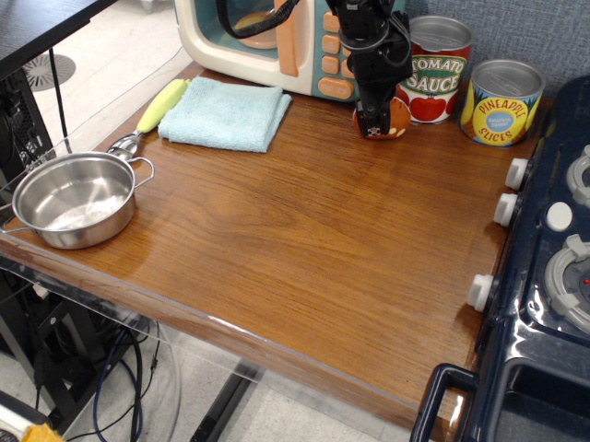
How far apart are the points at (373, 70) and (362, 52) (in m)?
0.031
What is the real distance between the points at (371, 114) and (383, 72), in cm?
3.8
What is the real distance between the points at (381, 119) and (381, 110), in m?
0.012
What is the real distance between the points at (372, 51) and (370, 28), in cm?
2.1
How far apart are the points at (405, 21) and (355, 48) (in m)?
0.045
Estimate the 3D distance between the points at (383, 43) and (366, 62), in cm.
2.5
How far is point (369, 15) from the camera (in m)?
0.412
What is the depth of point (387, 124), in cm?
49.9
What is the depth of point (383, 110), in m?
0.480
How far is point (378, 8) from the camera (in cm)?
42.0
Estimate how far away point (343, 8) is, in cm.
41.4
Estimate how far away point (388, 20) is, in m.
0.427
